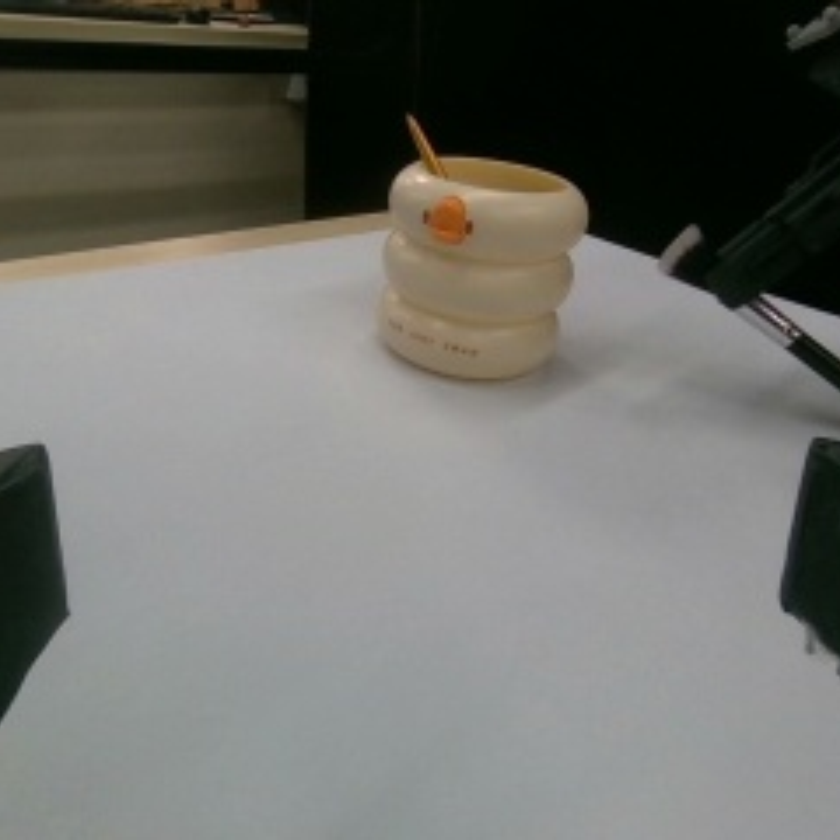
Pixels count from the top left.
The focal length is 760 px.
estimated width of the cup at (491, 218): 9.9 cm
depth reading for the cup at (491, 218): 35.4 cm
